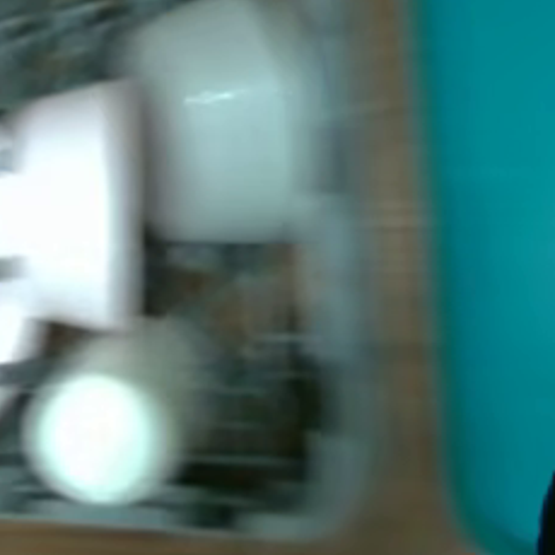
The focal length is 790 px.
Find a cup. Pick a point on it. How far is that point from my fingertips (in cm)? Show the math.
Where the fingertips would meet: at (161, 493), depth: about 9.5 cm
Cup: at (218, 59), depth: about 31.9 cm
Forward = object depth - fingertip depth = 31.9 - 9.5 = 22.4 cm
Right of the fingertips: about 2.1 cm
Down from the fingertips: about -9.7 cm
Straight-line distance = sqrt(forward^2 + right^2 + down^2) = sqrt(22.4^2 + 2.1^2 + (-9.7)^2) = 24.5 cm
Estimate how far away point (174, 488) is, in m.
0.33
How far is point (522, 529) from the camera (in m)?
0.36
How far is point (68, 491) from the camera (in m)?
0.33
